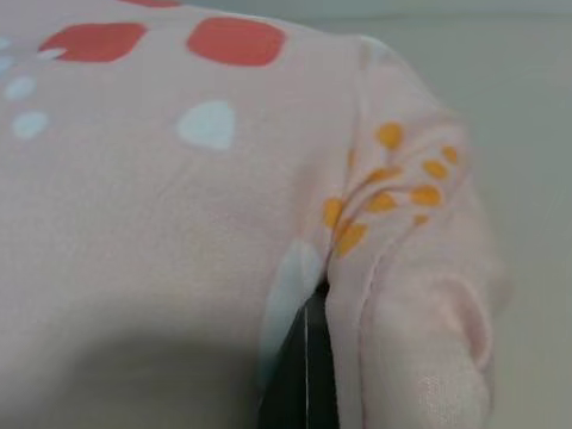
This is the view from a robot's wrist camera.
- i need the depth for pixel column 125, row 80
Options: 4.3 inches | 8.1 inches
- 4.3 inches
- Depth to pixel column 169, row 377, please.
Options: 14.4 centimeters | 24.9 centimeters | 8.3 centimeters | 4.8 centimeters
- 8.3 centimeters
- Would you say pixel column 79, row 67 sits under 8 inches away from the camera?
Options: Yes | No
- Yes
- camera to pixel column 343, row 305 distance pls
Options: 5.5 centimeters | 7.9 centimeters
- 7.9 centimeters
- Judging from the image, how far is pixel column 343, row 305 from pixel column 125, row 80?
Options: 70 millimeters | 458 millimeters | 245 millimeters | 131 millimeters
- 70 millimeters
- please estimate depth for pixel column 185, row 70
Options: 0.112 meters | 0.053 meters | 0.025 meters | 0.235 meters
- 0.112 meters
